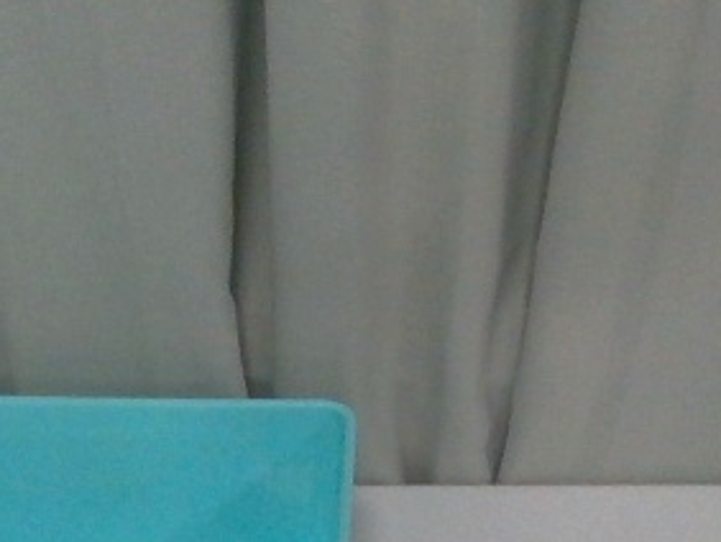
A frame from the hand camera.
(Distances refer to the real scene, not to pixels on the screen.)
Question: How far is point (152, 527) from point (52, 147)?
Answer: About 164 mm.

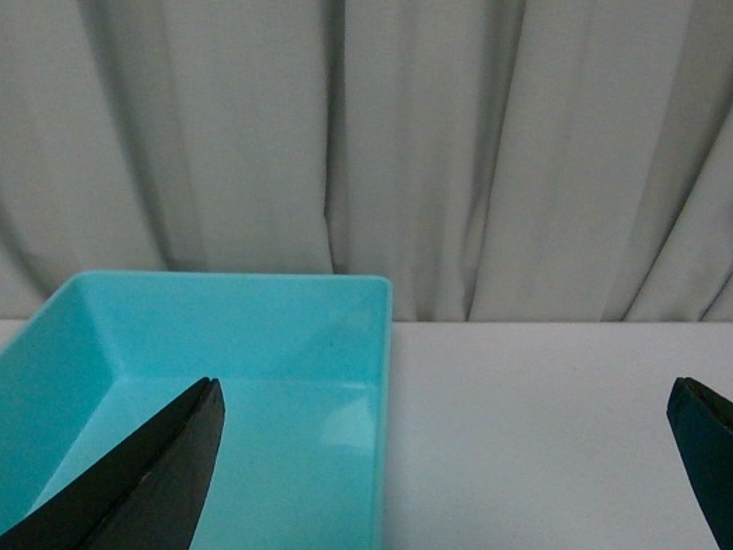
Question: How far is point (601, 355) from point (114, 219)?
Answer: About 435 mm.

